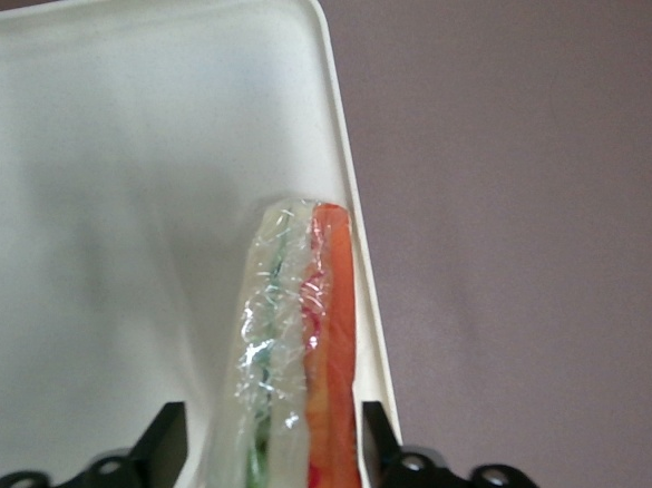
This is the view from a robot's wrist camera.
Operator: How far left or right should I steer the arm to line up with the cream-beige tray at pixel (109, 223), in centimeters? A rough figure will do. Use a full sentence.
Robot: The off-center distance of the cream-beige tray at pixel (109, 223) from the gripper centerline is 9 centimeters left.
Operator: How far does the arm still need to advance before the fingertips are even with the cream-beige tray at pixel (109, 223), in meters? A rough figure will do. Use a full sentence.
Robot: The approach-axis offset between the TCP and the cream-beige tray at pixel (109, 223) is 0.07 meters.
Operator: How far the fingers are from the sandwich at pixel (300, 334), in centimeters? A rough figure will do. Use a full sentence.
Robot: The straight-line distance between the gripper tips and the sandwich at pixel (300, 334) is 4 centimeters.
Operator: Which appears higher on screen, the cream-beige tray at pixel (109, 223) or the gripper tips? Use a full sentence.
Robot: In the shot, the cream-beige tray at pixel (109, 223) appears higher than the gripper tips.
